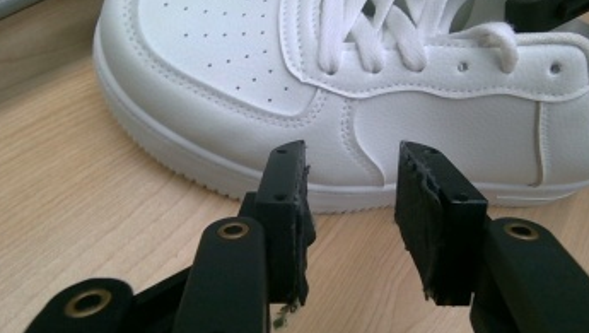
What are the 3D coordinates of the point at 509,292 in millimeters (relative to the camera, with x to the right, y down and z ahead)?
(36, 21, 60)

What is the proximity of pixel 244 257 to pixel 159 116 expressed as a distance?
98mm

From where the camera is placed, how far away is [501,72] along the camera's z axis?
0.444ft

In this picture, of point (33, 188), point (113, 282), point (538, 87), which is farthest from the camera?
point (33, 188)

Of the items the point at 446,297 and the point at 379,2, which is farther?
the point at 379,2

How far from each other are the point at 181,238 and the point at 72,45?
0.112 meters

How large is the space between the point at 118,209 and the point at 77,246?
0.021 metres

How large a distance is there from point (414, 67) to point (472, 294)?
0.088 meters

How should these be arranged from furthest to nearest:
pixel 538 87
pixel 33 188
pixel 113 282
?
pixel 33 188
pixel 538 87
pixel 113 282

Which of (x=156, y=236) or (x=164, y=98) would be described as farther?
(x=156, y=236)

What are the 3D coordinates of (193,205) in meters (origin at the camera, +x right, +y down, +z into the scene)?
(-0.046, 0.018, 0.173)

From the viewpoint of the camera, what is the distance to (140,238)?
0.534 feet

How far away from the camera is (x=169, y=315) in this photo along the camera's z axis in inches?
2.69

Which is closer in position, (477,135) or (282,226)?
(282,226)

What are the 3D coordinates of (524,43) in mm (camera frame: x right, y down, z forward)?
(85, -45, 131)

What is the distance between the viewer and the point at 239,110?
140 mm

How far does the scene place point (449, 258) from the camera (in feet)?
0.251

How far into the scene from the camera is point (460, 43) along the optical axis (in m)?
0.136

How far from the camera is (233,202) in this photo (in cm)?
17.8

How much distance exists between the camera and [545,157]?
0.502ft

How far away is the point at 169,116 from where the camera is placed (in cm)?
14.4

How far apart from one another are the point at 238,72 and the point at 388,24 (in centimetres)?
6.2

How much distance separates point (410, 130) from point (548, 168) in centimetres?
6.8
